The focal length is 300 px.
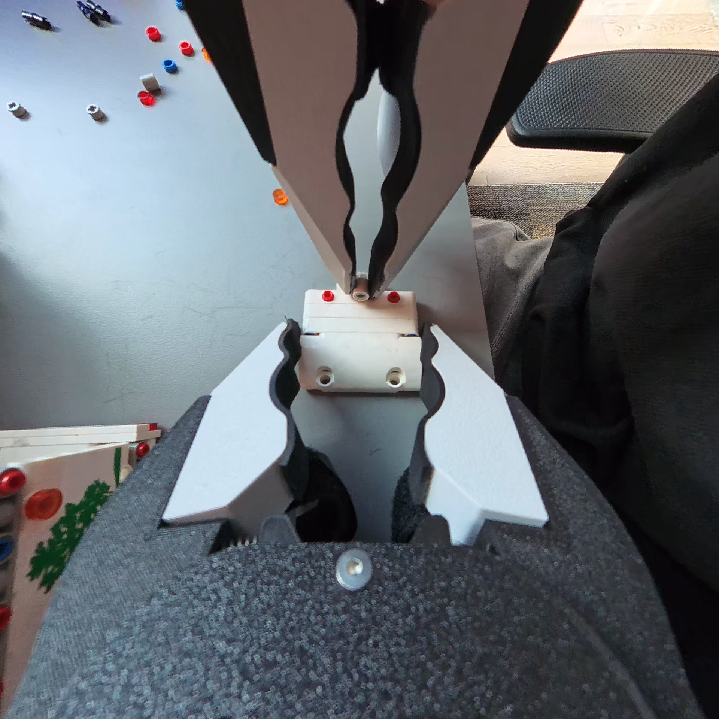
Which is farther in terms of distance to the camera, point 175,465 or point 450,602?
point 175,465

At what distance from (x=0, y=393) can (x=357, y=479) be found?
0.569 feet

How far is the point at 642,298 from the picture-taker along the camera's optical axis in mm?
175

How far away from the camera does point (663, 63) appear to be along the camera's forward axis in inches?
9.89

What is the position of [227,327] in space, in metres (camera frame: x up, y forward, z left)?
(0.016, 0.152, 0.066)

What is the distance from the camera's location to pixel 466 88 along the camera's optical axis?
0.079m

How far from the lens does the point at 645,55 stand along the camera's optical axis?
0.252 m

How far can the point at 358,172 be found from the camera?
0.574ft

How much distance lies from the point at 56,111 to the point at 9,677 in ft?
0.889

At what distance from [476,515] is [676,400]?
167 millimetres

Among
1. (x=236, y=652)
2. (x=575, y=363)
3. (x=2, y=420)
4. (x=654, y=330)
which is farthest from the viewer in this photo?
(x=575, y=363)

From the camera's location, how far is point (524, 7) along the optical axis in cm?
6.9

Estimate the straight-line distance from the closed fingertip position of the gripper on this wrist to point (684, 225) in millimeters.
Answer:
180

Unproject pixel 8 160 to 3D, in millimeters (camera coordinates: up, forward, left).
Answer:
(115, 174, 202)

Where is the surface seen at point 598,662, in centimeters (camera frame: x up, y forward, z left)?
(-4.1, 4.1, -3.2)

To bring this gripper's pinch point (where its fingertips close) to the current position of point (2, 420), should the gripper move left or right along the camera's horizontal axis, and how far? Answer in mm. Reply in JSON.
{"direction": "left", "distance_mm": 166}

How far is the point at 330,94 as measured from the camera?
3.06 inches

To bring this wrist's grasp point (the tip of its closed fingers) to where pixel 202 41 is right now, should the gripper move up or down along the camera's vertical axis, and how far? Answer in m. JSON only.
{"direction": "up", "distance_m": 0.057}

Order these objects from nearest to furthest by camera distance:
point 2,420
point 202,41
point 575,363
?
point 202,41 < point 2,420 < point 575,363

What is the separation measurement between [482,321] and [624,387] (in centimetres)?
13.0

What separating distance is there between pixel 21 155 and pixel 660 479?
405 millimetres

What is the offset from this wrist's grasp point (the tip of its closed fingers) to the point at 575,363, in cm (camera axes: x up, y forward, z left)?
(-1.7, 7.5, -16.3)

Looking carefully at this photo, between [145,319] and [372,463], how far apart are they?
134 millimetres

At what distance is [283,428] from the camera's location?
0.263ft

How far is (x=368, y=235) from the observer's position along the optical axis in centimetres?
16.5

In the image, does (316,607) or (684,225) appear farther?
(684,225)
